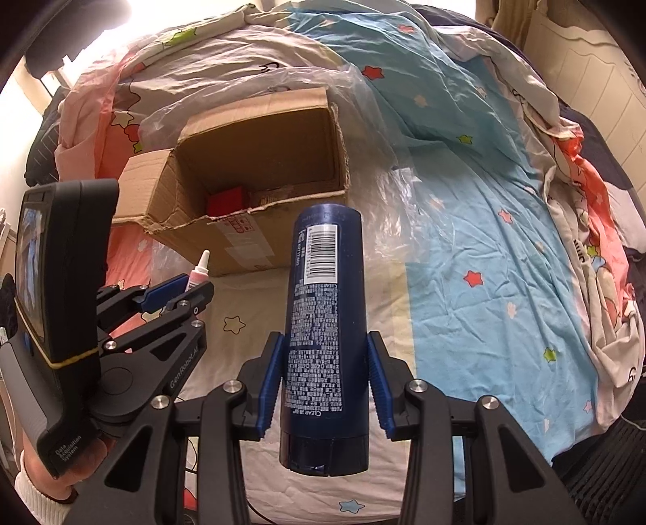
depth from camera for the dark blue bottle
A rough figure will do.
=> 9 cm.
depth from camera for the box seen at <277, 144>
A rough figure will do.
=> 32 cm.
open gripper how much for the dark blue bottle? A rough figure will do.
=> The dark blue bottle: about 4 cm.
